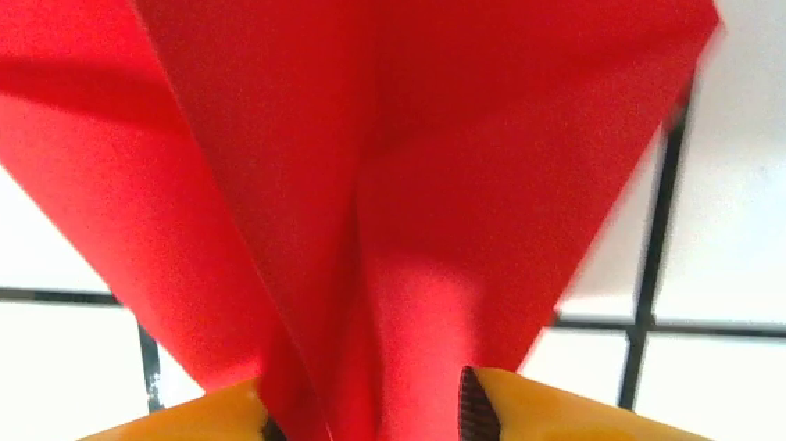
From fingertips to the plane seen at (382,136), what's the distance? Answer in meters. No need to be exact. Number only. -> 0.04
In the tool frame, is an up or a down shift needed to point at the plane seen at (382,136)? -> up
